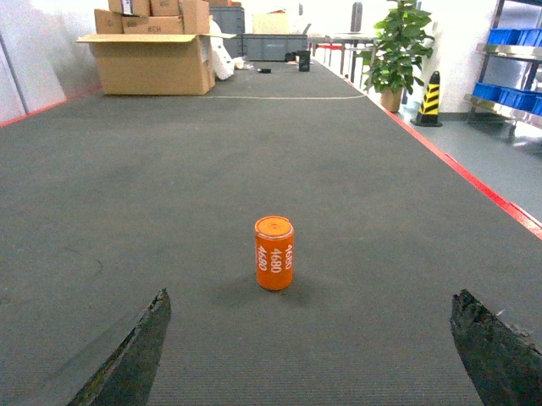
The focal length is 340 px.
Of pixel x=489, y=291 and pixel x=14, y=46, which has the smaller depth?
Pixel x=489, y=291
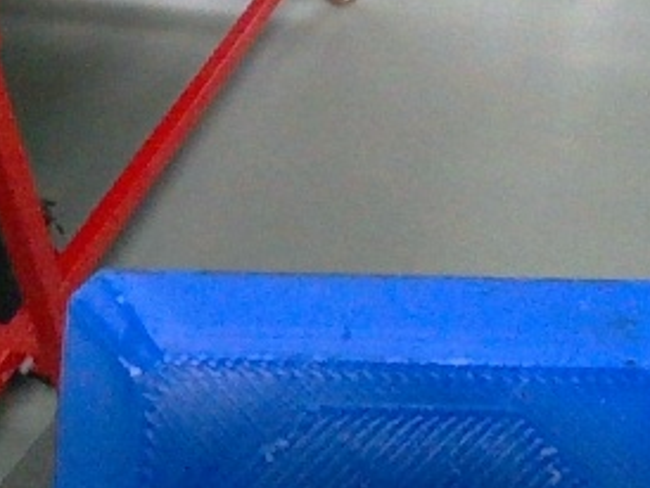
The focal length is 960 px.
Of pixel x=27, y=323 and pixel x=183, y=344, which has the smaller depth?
Pixel x=183, y=344
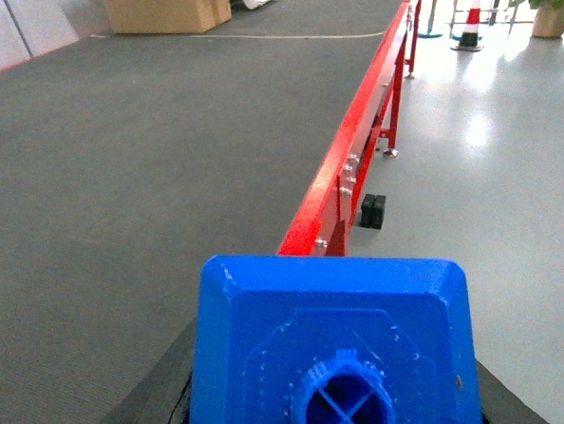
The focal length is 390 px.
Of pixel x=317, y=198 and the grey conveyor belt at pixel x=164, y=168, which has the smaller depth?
Pixel x=317, y=198
